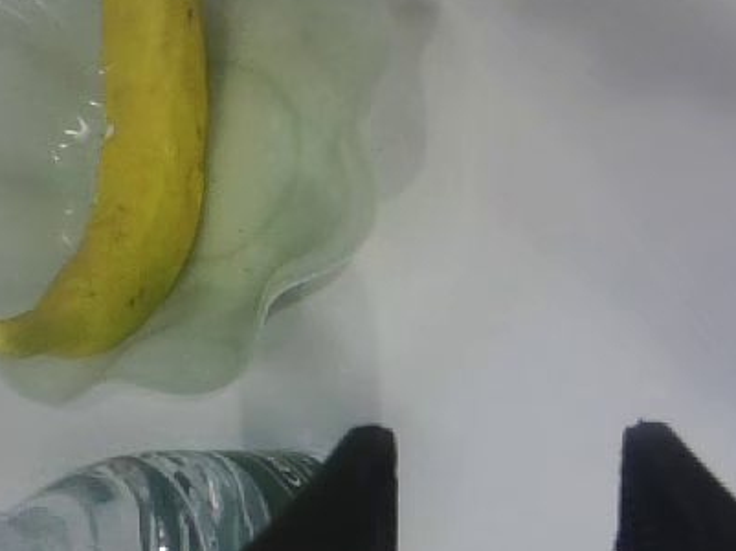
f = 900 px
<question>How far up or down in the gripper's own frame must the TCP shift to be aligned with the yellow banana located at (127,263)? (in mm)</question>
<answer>Down 57 mm.</answer>
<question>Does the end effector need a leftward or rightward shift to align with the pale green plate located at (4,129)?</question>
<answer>Left.</answer>
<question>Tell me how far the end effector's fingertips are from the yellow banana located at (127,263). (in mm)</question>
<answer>Approximately 269 mm.</answer>
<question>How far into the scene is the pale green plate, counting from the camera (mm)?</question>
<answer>Approximately 395 mm.</answer>
